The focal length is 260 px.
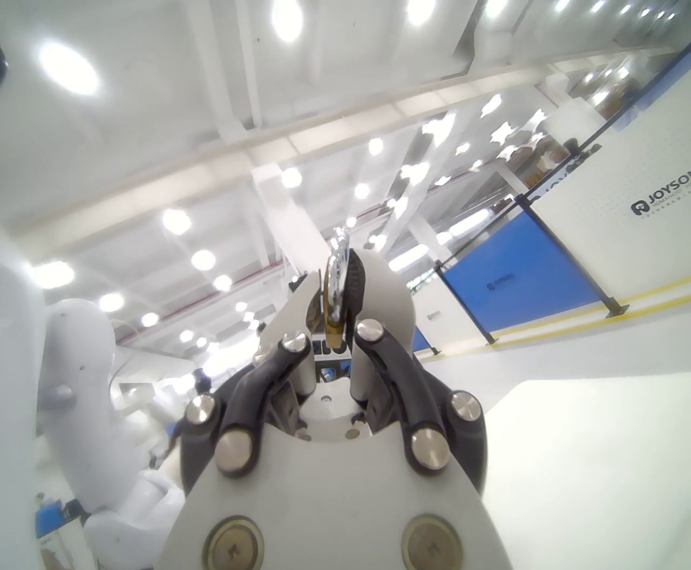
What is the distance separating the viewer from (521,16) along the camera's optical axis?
3231 millimetres

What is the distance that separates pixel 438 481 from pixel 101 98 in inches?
126.83

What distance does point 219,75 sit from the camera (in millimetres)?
2327

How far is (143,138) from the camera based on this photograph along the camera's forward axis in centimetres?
247.1

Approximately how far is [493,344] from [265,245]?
12.553ft

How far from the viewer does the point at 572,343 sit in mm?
1945

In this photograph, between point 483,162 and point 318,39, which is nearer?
point 318,39

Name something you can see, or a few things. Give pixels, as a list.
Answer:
- padlock [330, 321]

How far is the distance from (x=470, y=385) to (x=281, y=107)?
3670 millimetres

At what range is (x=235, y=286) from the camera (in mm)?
5010

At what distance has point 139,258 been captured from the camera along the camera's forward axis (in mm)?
3384

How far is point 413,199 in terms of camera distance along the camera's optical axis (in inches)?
197.88

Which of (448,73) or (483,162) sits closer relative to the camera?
(448,73)

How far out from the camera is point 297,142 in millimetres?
2946

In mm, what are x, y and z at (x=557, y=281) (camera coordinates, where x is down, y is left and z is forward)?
(51, -1956, 2223)

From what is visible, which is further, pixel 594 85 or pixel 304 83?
pixel 594 85

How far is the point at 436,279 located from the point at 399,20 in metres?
3.110

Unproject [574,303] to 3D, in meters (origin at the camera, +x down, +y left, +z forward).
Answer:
(0.246, -2.088, 2.184)
